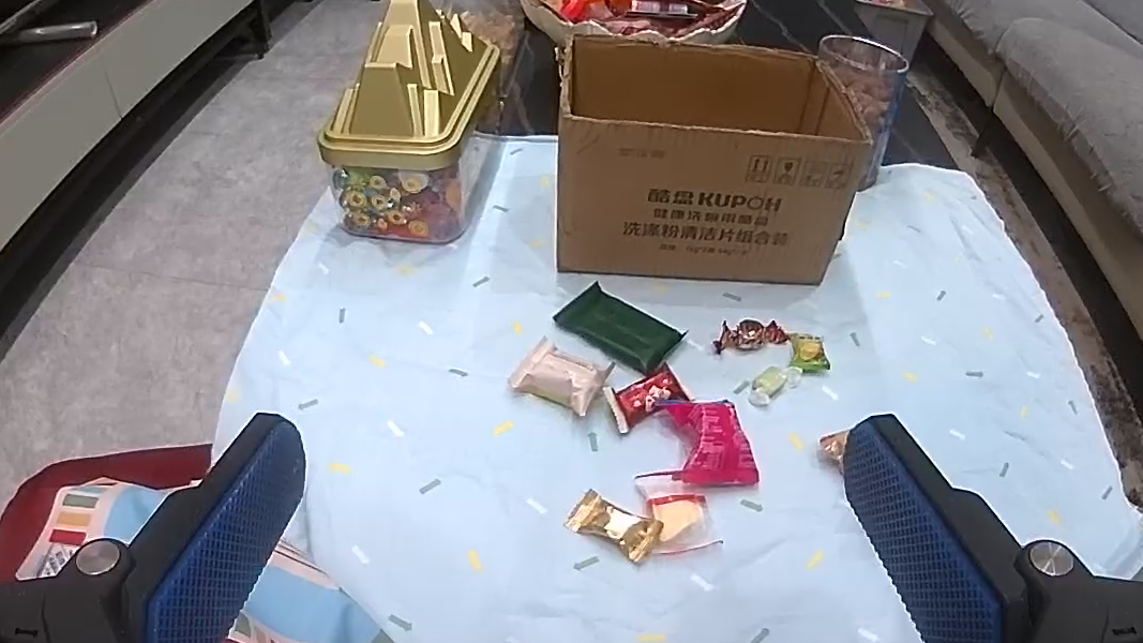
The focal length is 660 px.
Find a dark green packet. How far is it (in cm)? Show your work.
Position in the image: (618, 325)
Opposite edges: (569, 301), (668, 358)
Apparent span = sqrt((668 - 569)**2 + (358 - 301)**2) = 114 px
True span ~ 9.0 cm
Depth = focal length * true span / apparent span = 660 * 9.0 / 114 = 52.1 cm
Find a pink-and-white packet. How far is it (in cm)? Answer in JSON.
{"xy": [566, 377], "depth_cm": 44.2}
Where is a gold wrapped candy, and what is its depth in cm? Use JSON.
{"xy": [613, 525], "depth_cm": 37.4}
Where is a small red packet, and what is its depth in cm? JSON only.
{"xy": [650, 393], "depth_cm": 44.2}
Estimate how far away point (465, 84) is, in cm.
58.2
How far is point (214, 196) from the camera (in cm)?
129.0
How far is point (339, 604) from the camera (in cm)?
30.6
